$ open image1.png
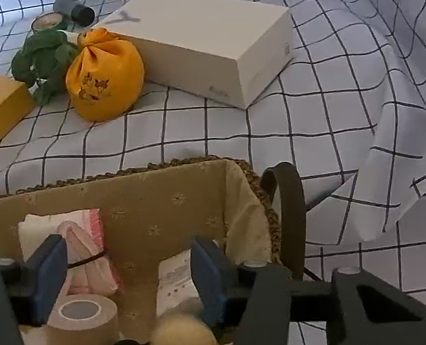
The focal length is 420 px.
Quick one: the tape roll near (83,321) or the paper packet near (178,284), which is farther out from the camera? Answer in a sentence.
That's the paper packet.
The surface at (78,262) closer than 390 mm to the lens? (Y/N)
Y
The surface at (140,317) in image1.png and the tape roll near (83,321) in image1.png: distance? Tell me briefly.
About 61 mm apart.
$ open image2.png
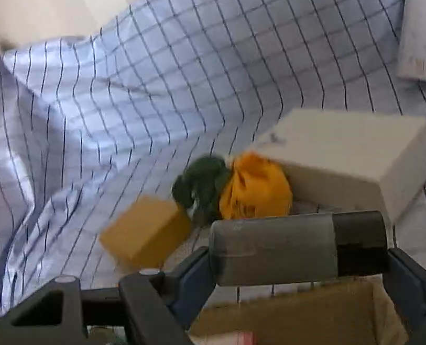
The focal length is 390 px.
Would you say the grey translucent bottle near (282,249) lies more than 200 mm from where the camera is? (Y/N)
N
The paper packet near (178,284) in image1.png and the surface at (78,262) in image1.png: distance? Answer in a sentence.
I'd say 69 mm.
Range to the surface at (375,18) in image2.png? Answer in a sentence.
I'd say 489 mm.
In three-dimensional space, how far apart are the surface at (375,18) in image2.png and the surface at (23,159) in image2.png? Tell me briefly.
568 mm or so.
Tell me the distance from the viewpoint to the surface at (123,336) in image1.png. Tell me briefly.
Somewhere near 280 mm.
